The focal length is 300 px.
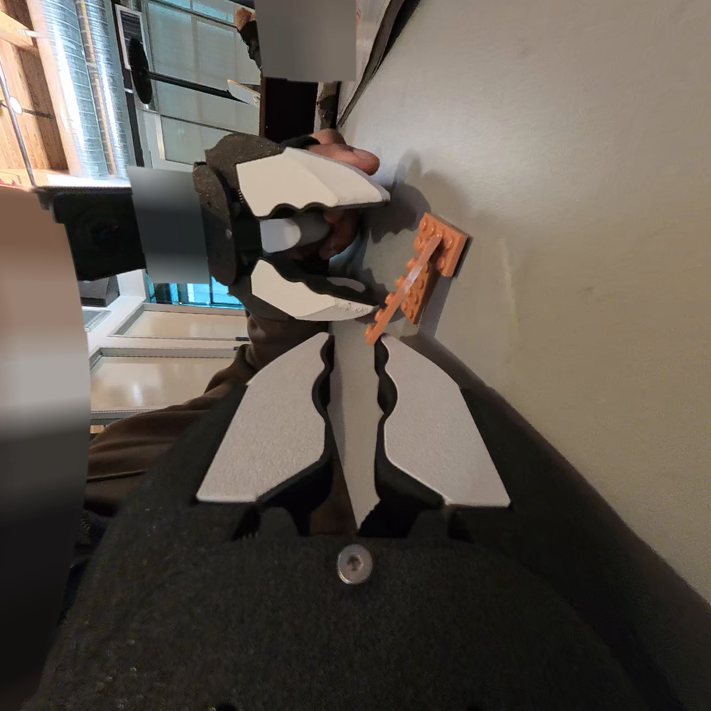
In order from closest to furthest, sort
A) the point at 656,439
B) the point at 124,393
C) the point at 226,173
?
1. the point at 656,439
2. the point at 226,173
3. the point at 124,393

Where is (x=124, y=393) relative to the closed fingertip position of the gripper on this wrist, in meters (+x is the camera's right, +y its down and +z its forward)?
(-1.996, 0.337, 2.439)

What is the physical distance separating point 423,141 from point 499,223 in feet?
0.264

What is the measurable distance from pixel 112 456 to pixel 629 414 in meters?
0.404

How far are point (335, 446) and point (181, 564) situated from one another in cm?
25.4

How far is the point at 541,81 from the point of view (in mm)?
85

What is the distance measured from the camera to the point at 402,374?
4.00 inches

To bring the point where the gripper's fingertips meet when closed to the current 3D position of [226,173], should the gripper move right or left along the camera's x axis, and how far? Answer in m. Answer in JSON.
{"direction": "left", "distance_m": 0.073}

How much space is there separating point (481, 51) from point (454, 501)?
0.497 feet

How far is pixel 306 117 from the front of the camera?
409 mm

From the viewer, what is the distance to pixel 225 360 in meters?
3.256

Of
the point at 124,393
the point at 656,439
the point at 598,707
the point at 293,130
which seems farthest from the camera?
the point at 124,393

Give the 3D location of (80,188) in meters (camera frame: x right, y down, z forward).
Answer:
(-0.136, -0.083, 0.148)

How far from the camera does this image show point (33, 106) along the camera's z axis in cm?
337.1

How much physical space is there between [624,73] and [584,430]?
8.1 centimetres

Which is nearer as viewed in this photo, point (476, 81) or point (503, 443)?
point (503, 443)

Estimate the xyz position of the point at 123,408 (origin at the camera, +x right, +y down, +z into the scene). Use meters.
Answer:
(-1.903, 0.436, 2.447)

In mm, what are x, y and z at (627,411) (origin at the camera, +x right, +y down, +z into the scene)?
(58, 12, 64)

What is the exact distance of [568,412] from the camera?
0.076 metres

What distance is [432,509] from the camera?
0.065 meters

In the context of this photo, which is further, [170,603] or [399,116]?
[399,116]

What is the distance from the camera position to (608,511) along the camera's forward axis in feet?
0.220

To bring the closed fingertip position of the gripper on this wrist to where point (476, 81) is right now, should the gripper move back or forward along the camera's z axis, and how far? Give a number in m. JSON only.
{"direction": "back", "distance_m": 0.032}

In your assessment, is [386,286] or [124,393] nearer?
[386,286]

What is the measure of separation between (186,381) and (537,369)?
126.47 inches

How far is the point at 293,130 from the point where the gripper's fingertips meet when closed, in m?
0.413

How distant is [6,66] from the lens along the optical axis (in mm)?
3022
